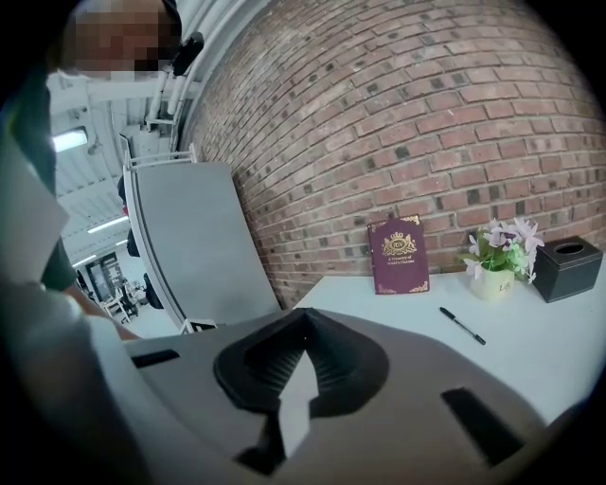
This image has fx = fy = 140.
What depth would a depth sensor at the camera report for the book? (Use "none" if it's out of view.) 36.6 centimeters.
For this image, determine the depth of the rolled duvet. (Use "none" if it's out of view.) none
